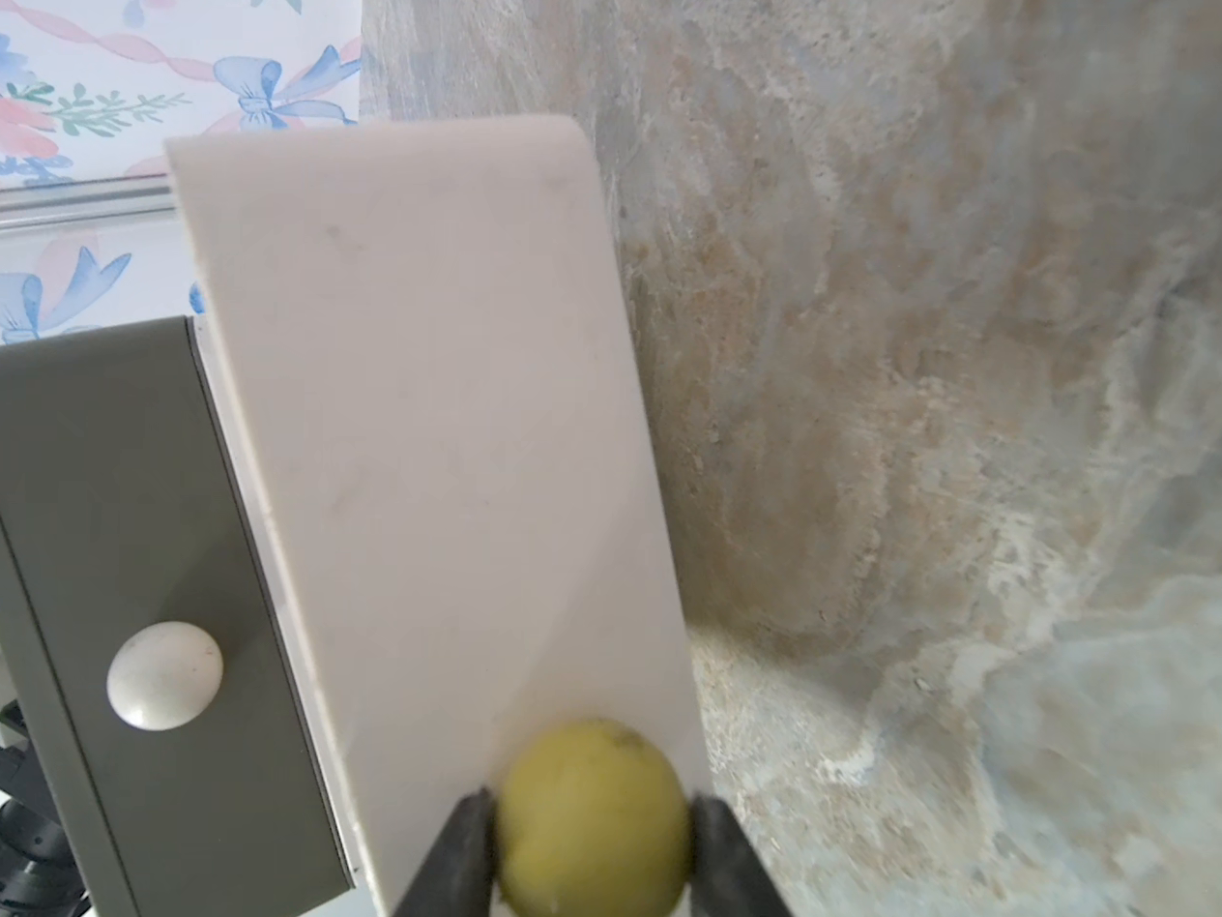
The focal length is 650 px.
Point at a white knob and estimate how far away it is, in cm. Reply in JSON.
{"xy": [161, 677], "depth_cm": 19.3}
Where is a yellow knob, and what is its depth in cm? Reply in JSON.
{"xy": [593, 850], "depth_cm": 7.9}
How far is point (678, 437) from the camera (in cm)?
24.2
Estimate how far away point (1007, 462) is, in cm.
12.8
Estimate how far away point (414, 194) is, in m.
0.095
